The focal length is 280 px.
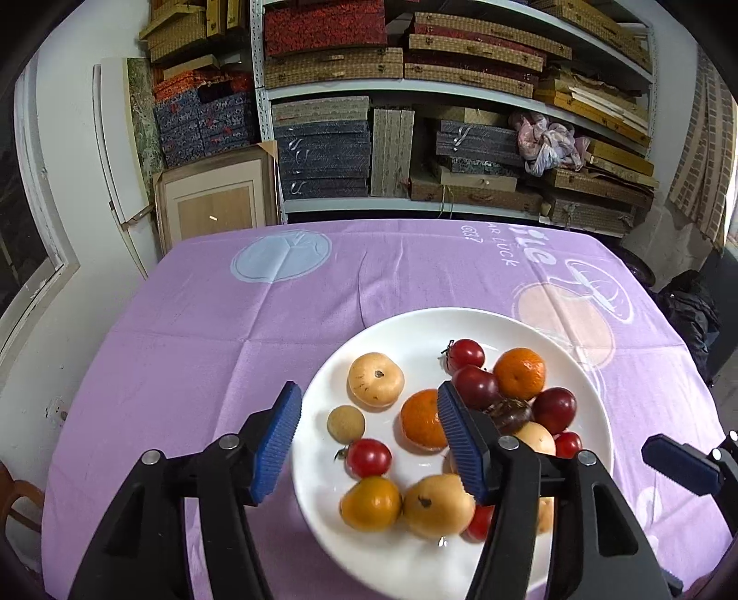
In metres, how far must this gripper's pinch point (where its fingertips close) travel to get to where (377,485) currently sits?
0.072

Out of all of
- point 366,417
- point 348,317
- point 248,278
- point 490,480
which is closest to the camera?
point 490,480

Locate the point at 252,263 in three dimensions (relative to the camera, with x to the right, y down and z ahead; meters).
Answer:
(-0.183, -0.079, 0.412)

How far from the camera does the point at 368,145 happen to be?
1004 millimetres

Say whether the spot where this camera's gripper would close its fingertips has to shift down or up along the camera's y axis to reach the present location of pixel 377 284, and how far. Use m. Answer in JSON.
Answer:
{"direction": "up", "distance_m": 0.073}

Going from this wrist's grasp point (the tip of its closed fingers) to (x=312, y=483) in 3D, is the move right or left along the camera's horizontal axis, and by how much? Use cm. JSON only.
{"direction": "left", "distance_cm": 3.8}

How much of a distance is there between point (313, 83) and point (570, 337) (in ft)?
3.726

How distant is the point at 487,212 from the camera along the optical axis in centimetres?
111.6

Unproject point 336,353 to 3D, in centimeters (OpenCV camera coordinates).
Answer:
(-2.8, 3.3, 23.5)

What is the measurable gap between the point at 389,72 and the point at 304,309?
988 mm

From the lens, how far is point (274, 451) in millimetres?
82

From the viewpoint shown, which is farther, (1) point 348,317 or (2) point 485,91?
(2) point 485,91

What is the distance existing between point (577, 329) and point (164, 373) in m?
0.506

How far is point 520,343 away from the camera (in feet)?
0.814

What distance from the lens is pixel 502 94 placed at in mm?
776

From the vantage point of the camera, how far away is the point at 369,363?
22.0 cm

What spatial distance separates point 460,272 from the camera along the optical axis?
0.378 m

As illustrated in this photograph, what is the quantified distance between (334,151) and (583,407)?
3.822 feet

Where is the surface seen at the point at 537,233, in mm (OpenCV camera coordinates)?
(334, -160, 479)

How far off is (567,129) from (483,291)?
1.170m

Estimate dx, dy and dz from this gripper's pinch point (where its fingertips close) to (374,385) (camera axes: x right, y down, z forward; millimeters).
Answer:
(4, 19, 79)

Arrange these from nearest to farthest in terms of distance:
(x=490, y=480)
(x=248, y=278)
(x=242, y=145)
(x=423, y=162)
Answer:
(x=490, y=480) → (x=248, y=278) → (x=242, y=145) → (x=423, y=162)

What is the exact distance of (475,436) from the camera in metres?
0.079

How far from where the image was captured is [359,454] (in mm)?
173

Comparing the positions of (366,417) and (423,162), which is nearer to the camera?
(366,417)

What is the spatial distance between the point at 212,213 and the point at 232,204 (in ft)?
0.360

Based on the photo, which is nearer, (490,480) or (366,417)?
(490,480)
